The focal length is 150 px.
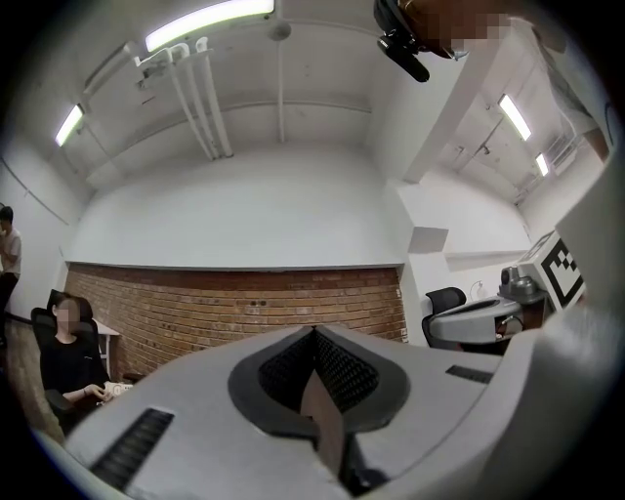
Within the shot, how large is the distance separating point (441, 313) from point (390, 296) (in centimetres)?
41.1

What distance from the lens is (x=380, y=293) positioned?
106.9cm

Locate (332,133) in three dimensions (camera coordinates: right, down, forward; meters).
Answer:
(0.249, -1.521, 1.607)

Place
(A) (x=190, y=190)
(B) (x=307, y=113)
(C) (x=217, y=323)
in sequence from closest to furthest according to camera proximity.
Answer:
(C) (x=217, y=323) → (A) (x=190, y=190) → (B) (x=307, y=113)

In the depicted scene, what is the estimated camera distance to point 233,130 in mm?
1429

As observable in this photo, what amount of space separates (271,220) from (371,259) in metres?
0.813

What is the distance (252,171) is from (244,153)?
429mm

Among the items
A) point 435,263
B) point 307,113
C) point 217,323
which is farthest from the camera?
point 307,113

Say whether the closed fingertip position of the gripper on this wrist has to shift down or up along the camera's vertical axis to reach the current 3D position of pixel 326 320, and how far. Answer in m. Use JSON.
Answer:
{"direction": "down", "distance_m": 0.437}

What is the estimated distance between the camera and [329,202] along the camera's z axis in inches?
48.70

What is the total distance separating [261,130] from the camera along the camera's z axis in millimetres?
1504

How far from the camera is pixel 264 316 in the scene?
937 millimetres

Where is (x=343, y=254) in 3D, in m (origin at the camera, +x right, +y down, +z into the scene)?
(0.214, 0.030, 1.039)

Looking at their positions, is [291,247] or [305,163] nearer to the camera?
[291,247]

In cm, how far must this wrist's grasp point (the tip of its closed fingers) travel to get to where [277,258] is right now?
91.0

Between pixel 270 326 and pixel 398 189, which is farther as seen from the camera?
pixel 398 189

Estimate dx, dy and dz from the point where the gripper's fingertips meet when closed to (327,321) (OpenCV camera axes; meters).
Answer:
(0.091, 0.444, 0.849)

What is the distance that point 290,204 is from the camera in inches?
46.97

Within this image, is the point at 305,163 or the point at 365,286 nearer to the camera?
the point at 365,286

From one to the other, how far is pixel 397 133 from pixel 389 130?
0.171 metres

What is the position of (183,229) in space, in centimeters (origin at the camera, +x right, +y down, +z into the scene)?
(-112.1, -18.4, 101.9)

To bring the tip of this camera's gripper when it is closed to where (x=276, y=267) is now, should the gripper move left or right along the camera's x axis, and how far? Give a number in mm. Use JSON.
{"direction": "left", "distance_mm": 252}

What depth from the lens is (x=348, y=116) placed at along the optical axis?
140.1 cm

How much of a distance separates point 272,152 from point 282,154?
5.17 inches

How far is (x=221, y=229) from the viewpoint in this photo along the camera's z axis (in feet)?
3.430

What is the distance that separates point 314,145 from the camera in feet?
5.456

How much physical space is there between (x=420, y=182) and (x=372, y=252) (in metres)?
0.929
